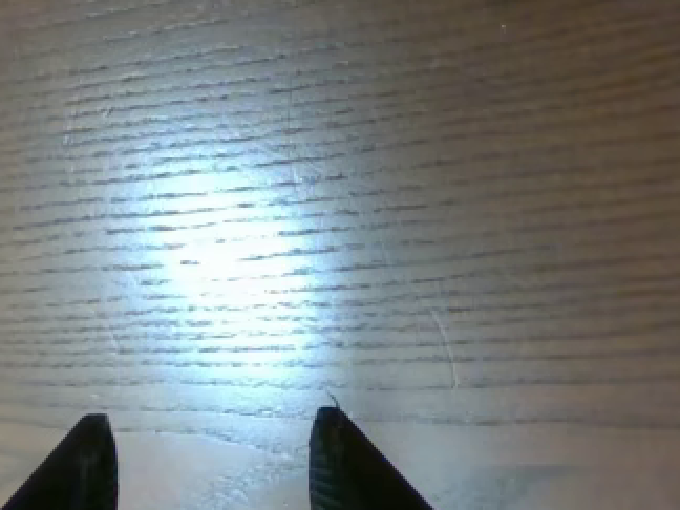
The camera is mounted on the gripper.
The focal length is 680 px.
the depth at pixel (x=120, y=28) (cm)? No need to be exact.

Maybe 15 cm.

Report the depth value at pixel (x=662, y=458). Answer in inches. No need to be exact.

Pixel (x=662, y=458) sits about 8 in away.

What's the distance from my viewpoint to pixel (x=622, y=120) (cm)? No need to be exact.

It's about 16 cm away.

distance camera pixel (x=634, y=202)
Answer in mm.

Approximately 174 mm.

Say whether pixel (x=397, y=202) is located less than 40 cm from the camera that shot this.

Yes.

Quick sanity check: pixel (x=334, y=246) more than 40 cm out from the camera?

No.

